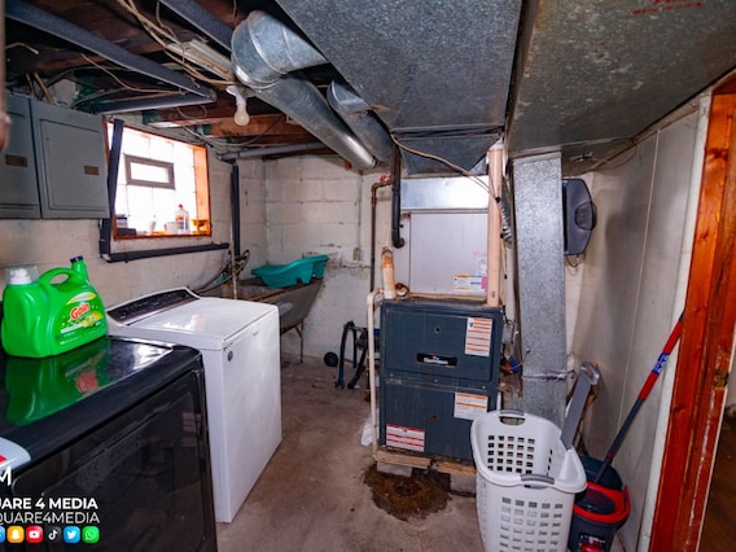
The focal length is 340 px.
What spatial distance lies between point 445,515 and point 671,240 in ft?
5.58

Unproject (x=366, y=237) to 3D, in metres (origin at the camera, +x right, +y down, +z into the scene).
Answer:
(-0.01, -0.39, 3.48)

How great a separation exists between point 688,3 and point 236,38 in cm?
120

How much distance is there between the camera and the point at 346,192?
349cm

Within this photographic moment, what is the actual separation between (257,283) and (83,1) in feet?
7.74

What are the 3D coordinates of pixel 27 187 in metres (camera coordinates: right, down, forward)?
(-1.61, -0.42, 1.69)

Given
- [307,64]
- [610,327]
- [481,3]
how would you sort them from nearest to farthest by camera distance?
1. [481,3]
2. [307,64]
3. [610,327]

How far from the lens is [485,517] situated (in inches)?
59.7

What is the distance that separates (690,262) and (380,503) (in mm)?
1842

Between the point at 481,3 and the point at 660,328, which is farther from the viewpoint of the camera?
the point at 660,328

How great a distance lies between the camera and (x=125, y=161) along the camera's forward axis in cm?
232

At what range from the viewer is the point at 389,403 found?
2112mm

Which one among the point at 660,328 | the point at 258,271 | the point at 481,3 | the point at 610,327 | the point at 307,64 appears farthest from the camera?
the point at 258,271

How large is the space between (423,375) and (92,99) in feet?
8.13

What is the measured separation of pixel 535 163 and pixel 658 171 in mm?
524

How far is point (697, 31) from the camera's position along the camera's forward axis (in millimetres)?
781

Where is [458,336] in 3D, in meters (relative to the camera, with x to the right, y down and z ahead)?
(0.51, 0.34, 1.93)

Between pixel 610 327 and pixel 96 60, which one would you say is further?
pixel 610 327

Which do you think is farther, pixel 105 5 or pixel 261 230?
pixel 261 230

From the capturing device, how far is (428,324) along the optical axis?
197 centimetres

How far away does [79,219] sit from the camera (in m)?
2.01

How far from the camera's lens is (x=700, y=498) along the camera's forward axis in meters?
1.31

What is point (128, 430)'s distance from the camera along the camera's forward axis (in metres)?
1.04
